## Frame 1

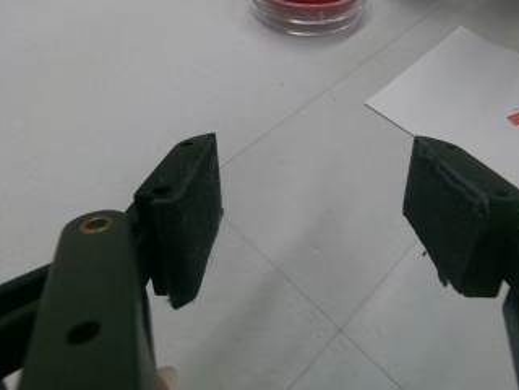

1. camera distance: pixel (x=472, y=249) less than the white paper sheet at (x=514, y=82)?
yes
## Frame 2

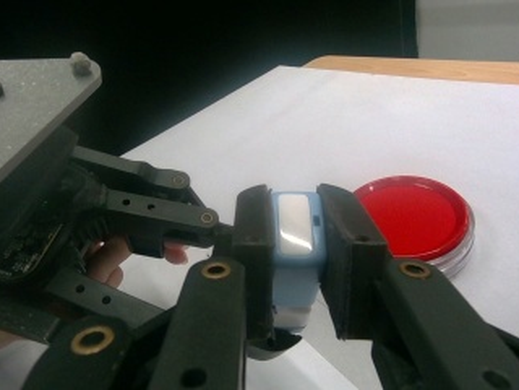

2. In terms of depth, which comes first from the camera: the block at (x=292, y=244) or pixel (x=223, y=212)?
block at (x=292, y=244)
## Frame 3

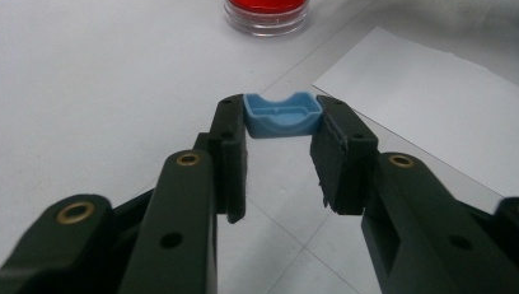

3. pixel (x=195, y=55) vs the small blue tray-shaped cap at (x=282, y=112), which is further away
pixel (x=195, y=55)
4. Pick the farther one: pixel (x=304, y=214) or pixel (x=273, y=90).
pixel (x=273, y=90)
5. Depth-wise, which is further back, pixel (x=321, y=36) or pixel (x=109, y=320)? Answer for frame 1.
pixel (x=321, y=36)
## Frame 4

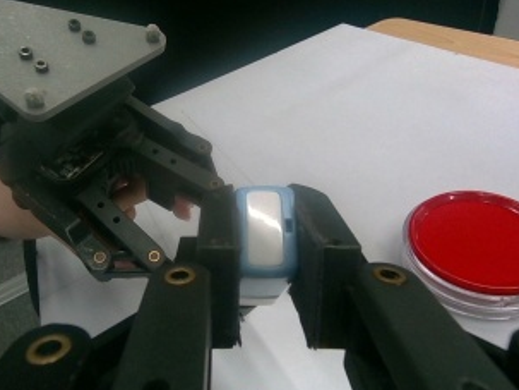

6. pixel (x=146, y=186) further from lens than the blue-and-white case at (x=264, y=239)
yes
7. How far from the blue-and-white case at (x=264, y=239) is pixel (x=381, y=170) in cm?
25.3
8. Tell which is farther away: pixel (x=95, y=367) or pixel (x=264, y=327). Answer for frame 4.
pixel (x=264, y=327)
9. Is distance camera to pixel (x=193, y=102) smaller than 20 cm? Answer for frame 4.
no
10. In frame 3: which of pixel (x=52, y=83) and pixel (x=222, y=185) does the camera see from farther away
pixel (x=52, y=83)
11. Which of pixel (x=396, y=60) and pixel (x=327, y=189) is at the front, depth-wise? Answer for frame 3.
pixel (x=327, y=189)
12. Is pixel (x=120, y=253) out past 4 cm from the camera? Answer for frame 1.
yes
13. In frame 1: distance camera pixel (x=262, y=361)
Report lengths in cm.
12.9
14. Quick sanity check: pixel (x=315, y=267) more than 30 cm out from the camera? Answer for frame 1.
no
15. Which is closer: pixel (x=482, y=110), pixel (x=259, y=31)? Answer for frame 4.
pixel (x=482, y=110)
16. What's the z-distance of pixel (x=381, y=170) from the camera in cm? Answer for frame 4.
31.9
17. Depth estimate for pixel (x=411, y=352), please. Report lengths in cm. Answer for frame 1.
12.6
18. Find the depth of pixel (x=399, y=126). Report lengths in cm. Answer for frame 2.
34.4
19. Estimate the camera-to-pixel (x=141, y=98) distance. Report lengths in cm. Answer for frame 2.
56.1
